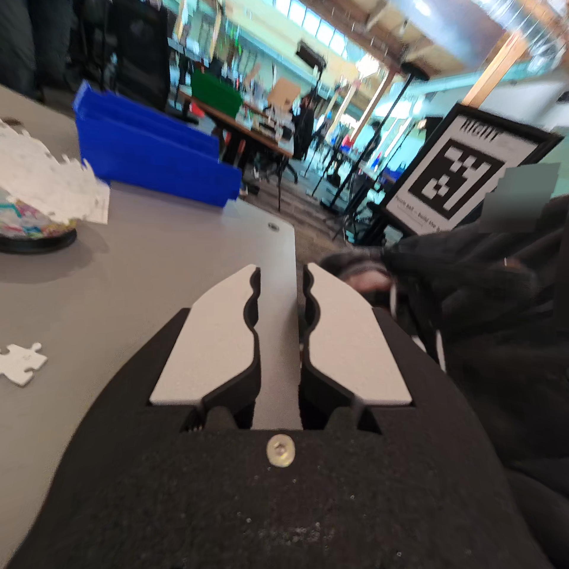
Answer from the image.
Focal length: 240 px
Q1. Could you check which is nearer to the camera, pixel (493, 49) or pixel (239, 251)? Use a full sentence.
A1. Of pixel (493, 49) and pixel (239, 251), the one in front from the camera's view is pixel (239, 251).

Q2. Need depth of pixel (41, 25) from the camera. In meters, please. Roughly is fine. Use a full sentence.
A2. The scene depth at pixel (41, 25) is 1.8 m.

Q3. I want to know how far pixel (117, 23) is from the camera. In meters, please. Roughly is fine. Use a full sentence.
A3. Looking through the camera, pixel (117, 23) is about 1.6 m away.

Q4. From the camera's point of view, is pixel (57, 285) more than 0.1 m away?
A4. Yes.

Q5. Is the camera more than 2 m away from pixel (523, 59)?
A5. Yes.

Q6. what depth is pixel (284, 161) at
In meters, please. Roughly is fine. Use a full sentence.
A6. Looking through the camera, pixel (284, 161) is about 2.7 m away.

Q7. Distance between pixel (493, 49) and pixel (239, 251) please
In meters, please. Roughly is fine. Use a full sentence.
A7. The segment joining pixel (493, 49) and pixel (239, 251) has a length of 5.3 m.

